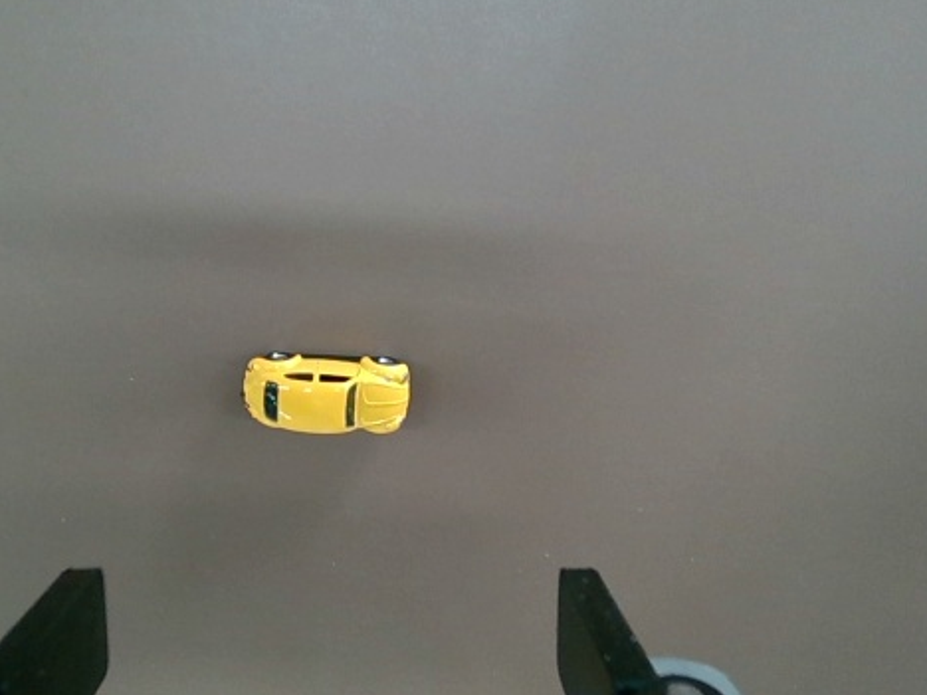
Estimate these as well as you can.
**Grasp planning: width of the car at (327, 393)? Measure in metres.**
Probably around 0.048 m.

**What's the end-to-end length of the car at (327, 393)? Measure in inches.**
That's around 4.1 in.

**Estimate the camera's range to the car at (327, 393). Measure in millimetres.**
It's 467 mm away.

